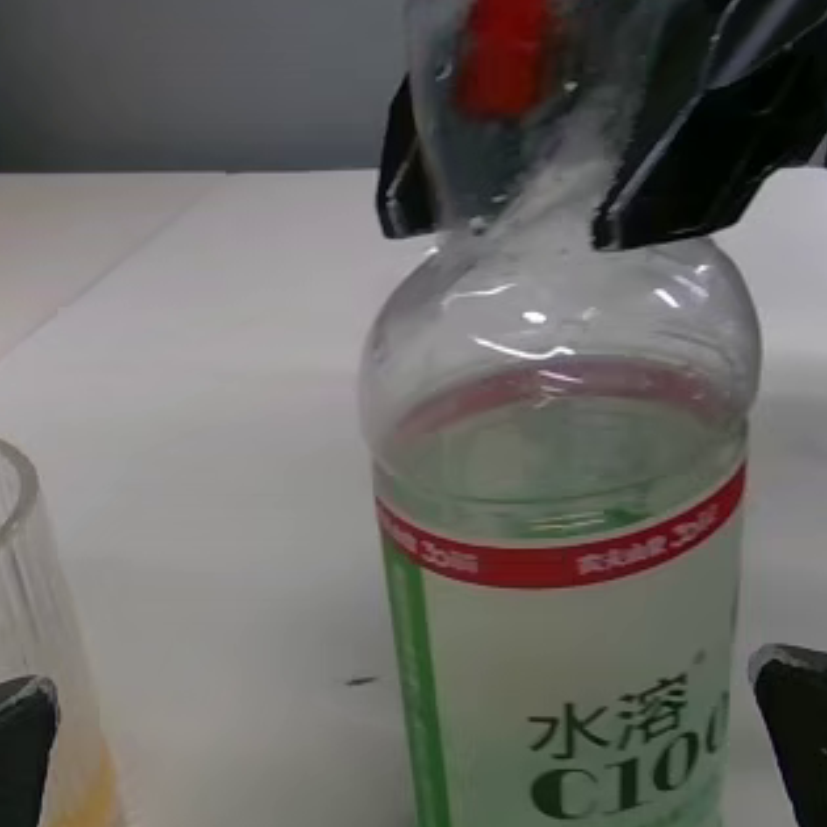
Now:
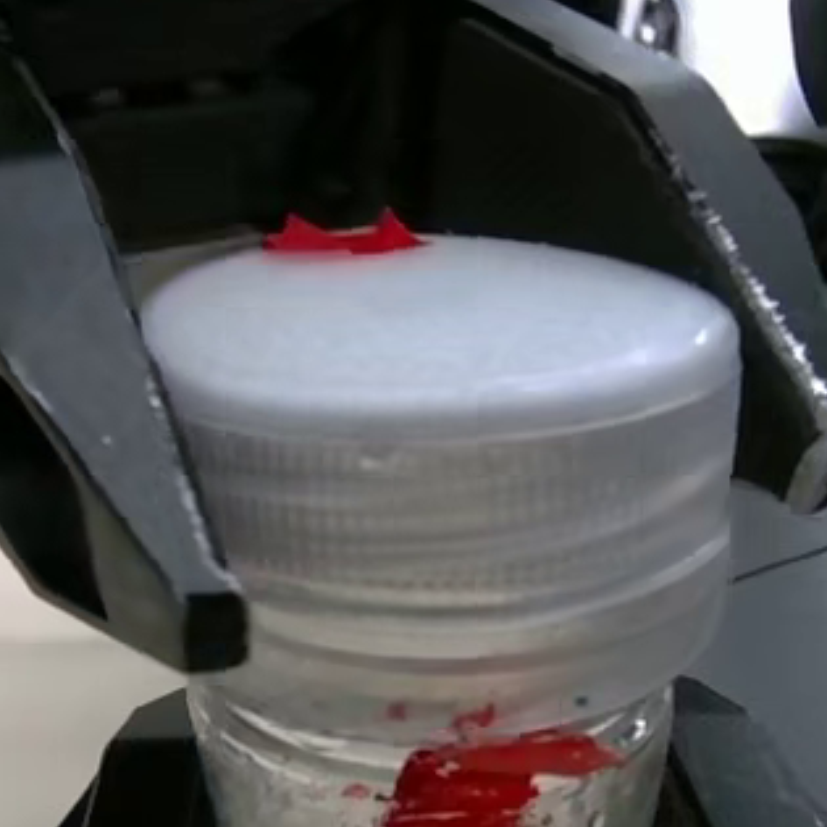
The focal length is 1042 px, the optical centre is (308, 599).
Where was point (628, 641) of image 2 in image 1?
out of view
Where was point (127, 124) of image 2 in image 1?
out of view
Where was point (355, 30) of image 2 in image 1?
out of view
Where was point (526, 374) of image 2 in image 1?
out of view
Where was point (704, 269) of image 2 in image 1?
out of view
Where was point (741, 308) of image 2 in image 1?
out of view
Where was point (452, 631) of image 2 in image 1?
out of view
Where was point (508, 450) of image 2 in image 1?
out of view
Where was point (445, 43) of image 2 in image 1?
out of view
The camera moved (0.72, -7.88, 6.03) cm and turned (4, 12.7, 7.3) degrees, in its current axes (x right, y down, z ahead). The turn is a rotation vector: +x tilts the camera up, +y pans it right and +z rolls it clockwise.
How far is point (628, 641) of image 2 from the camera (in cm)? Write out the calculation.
In image 1: out of view, so can't triangulate
Depth by eye ≈ 5.7 cm
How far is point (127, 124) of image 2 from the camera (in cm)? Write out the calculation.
In image 1: out of view, so can't triangulate
Depth by eye ≈ 9.9 cm
